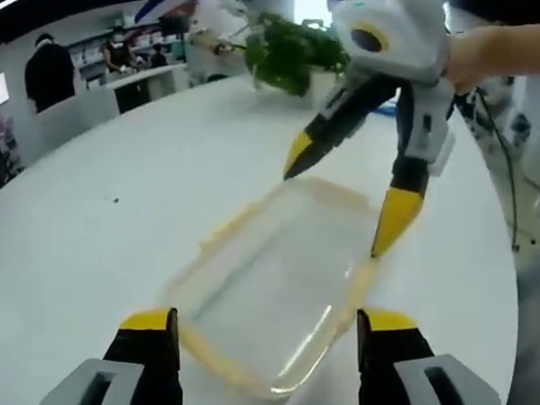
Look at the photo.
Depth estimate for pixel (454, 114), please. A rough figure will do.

77 centimetres

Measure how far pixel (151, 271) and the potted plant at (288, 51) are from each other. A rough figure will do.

58 centimetres

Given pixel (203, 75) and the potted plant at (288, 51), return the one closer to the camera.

the potted plant at (288, 51)

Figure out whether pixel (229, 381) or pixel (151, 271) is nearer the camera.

pixel (229, 381)

